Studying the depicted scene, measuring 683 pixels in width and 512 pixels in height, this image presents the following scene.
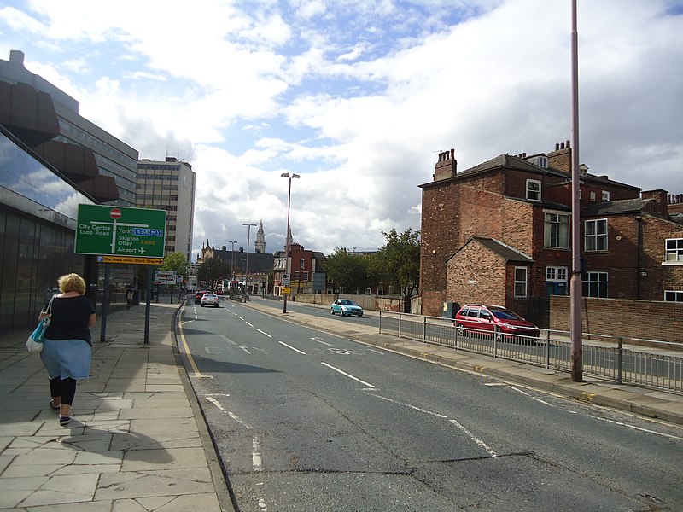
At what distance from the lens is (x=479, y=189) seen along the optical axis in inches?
1526

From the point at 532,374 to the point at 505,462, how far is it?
7603 millimetres

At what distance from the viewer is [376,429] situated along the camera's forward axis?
7.39m

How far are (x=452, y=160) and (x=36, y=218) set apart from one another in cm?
3335

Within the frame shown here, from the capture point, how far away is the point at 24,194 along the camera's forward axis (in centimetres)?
1659

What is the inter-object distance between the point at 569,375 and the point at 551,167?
3500 centimetres

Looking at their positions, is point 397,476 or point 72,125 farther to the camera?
point 72,125

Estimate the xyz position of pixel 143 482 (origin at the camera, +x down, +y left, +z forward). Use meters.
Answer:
(2.21, 1.92, 4.84)

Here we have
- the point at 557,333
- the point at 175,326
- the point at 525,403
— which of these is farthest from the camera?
the point at 175,326

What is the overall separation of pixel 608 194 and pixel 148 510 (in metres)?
45.5

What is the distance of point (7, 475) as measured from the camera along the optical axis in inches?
191

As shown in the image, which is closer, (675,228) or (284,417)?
(284,417)

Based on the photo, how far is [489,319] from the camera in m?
23.0

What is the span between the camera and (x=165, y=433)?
6586 mm

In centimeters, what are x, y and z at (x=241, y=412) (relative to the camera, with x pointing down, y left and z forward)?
(261, 167, 828)

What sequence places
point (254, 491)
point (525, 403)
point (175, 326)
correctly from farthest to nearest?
point (175, 326) > point (525, 403) > point (254, 491)

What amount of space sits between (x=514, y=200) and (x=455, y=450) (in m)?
31.2

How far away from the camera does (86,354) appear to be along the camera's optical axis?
21.9ft

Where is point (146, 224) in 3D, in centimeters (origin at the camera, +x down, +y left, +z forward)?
(-104, 652, 1662)

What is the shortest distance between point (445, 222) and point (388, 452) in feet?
124

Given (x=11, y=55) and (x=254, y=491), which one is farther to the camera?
(x=11, y=55)

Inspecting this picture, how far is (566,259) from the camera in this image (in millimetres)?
34250

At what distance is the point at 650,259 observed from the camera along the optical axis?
31.1m
